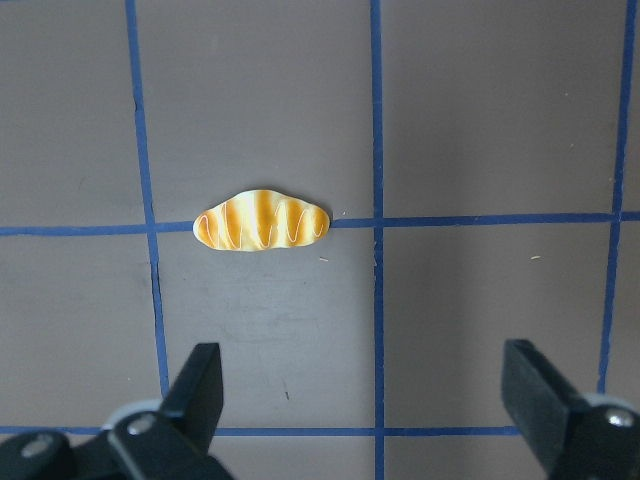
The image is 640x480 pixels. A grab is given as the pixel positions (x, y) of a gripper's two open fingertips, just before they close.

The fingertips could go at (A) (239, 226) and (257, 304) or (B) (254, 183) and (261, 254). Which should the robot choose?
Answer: B

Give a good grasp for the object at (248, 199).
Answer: [[258, 179], [267, 256]]

